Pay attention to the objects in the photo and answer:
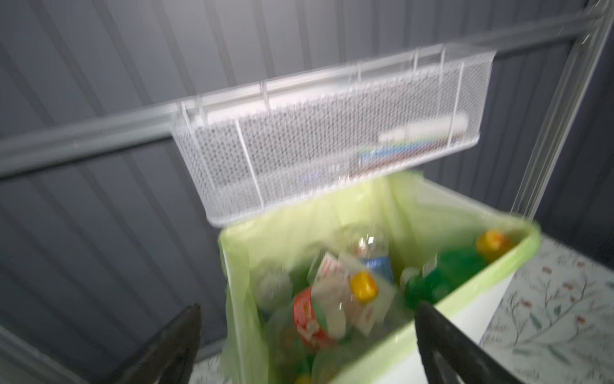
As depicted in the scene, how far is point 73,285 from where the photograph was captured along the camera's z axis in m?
0.360

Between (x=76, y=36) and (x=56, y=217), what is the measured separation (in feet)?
0.761

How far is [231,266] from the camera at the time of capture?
0.794 feet

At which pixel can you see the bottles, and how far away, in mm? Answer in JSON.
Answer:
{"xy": [331, 300], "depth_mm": 244}

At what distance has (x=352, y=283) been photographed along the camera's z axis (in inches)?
9.57

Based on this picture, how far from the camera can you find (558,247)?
0.540 meters

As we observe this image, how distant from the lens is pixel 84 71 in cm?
25.4

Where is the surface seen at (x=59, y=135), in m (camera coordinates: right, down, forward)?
(-0.306, -0.066, 0.265)

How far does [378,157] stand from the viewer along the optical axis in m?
0.302

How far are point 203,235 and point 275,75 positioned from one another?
284 mm

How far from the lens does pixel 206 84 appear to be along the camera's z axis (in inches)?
11.56

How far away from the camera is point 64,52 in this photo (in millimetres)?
242

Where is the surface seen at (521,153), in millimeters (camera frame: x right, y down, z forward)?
(555, -94, 558)

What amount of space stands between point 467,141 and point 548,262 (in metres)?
0.459

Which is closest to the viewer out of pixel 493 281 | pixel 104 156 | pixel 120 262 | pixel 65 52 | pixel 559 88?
pixel 493 281

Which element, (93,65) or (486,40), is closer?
(93,65)

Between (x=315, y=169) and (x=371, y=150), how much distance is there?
0.296 ft

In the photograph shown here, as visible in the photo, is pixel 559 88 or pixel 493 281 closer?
pixel 493 281
